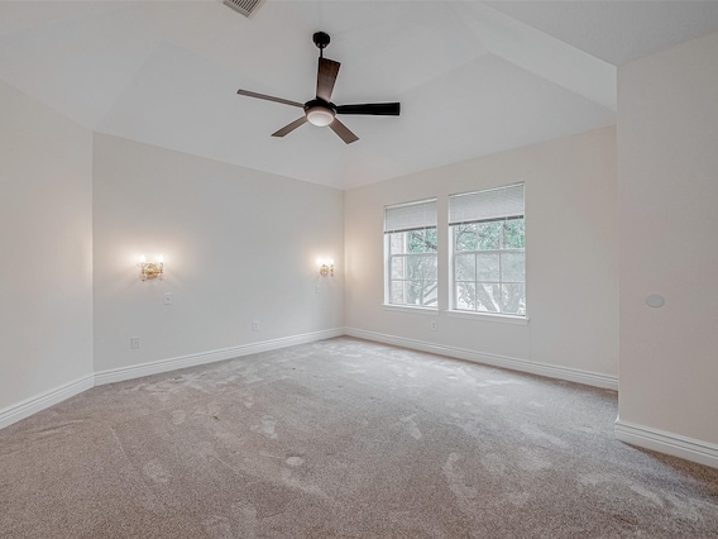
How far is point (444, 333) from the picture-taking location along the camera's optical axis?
481 cm

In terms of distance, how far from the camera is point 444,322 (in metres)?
4.81

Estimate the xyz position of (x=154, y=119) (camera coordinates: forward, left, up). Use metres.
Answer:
(3.65, 2.30, 1.69)

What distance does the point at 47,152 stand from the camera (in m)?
3.00

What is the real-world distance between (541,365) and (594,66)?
2.99 meters

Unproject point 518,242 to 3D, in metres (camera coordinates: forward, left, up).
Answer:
(4.19, -1.98, 0.34)

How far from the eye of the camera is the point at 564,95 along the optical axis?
335cm

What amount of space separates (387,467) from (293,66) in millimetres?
3767

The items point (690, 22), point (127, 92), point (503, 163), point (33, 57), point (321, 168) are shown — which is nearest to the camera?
point (690, 22)

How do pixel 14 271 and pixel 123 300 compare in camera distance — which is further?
pixel 123 300

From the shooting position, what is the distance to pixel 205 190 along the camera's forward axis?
437 centimetres

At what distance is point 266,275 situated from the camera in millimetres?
5030

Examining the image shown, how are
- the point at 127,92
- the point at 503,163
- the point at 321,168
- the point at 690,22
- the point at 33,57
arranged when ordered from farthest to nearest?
1. the point at 321,168
2. the point at 503,163
3. the point at 127,92
4. the point at 33,57
5. the point at 690,22

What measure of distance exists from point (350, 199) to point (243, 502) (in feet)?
16.4

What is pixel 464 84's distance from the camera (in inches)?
142

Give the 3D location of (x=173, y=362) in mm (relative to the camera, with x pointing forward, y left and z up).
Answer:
(4068, 2324, -1162)

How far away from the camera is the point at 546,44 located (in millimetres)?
2698

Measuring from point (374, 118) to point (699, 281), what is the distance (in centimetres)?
359

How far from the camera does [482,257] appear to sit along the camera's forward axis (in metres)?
4.51

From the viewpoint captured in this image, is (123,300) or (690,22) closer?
(690,22)

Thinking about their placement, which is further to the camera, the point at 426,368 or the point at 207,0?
the point at 426,368

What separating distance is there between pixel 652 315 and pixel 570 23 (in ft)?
6.73

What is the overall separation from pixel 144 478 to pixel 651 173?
3.85 metres
